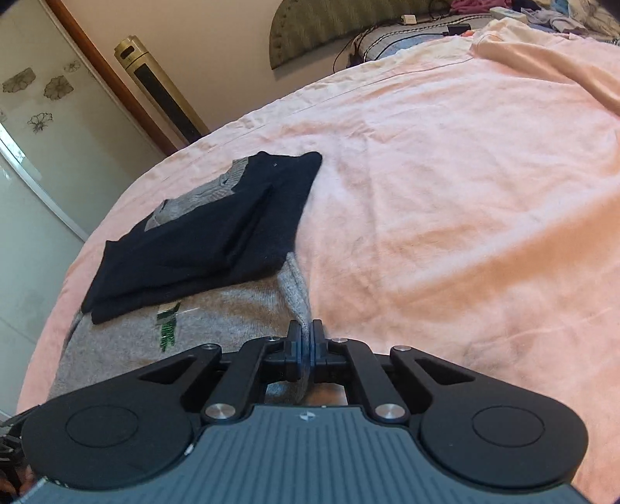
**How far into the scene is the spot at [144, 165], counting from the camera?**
Approx. 125.4 centimetres

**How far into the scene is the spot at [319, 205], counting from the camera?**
Approx. 21.2 centimetres

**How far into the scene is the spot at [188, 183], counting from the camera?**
Approx. 42.4 centimetres

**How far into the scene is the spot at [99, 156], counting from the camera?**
Approx. 98.7 centimetres

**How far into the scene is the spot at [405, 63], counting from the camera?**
Approx. 33.6 centimetres

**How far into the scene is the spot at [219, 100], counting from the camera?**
Approx. 116.6 centimetres

